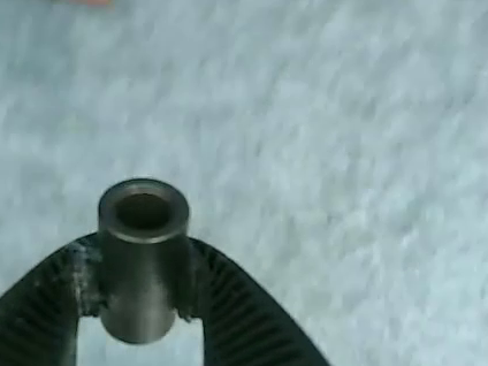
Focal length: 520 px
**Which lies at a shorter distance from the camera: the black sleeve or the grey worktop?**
black sleeve

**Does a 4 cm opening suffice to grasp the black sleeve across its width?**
Yes.

